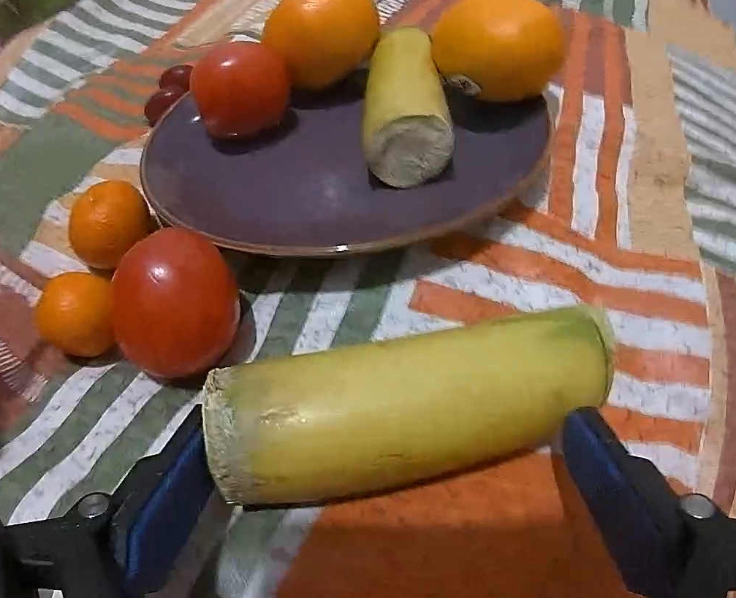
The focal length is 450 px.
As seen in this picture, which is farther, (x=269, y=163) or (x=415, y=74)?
(x=269, y=163)

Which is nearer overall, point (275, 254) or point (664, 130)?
point (275, 254)

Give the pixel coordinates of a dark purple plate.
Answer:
(290,197)

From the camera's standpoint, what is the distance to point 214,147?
0.674 feet

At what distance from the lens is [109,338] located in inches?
5.40

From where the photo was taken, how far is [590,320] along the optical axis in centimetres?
11.2

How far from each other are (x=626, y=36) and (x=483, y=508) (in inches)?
13.37

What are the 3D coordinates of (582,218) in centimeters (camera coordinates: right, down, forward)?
(9.0, -3.4, 17.4)

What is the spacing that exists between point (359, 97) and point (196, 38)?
18.5 cm

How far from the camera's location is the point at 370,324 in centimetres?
14.5

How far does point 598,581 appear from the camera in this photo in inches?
3.61

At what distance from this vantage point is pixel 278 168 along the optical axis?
0.194 metres

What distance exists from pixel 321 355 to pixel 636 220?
15.6 centimetres

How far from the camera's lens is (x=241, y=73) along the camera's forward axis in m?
0.179

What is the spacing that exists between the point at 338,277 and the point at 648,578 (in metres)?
0.129

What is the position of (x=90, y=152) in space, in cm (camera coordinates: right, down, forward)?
(-16.6, -8.6, 22.2)

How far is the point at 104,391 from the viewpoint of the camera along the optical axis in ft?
0.435

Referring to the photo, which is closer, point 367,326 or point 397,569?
point 397,569

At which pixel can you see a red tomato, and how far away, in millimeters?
[240,87], 181 millimeters
